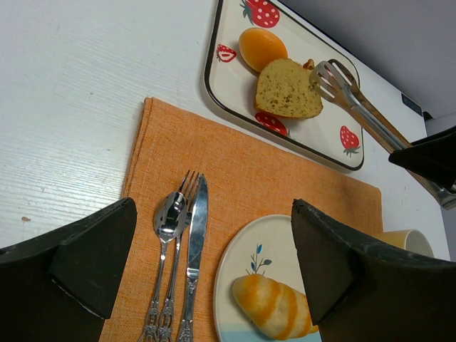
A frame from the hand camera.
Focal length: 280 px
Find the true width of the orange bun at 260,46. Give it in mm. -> 59 mm
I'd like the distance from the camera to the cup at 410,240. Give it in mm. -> 406 mm
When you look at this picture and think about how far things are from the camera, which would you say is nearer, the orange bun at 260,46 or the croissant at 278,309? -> the croissant
